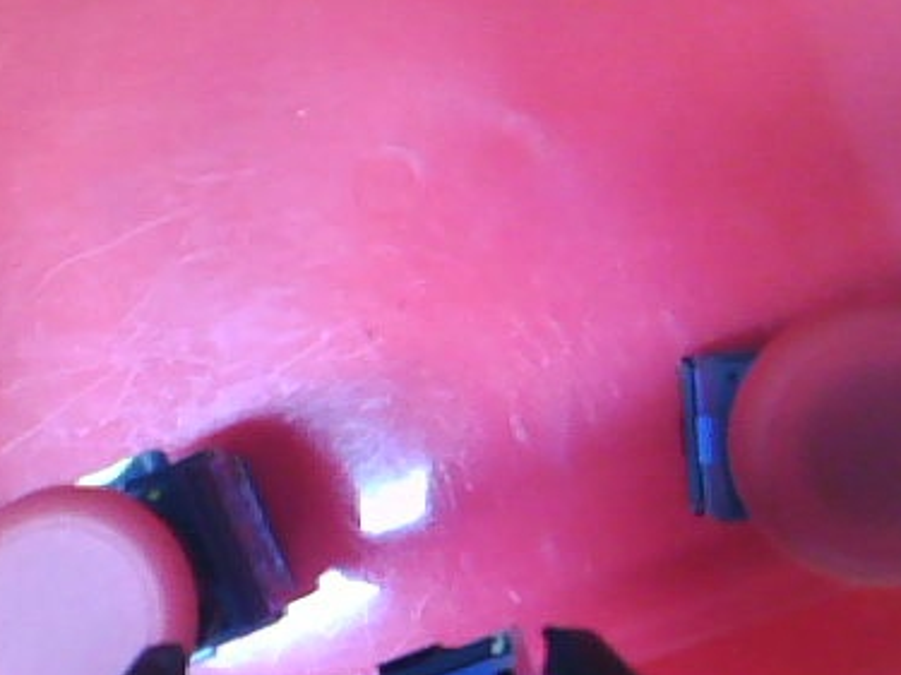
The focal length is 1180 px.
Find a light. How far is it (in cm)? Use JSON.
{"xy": [392, 503], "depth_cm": 24.7}
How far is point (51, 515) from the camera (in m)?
0.18
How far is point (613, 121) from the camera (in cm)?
23.9
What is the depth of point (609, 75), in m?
0.24
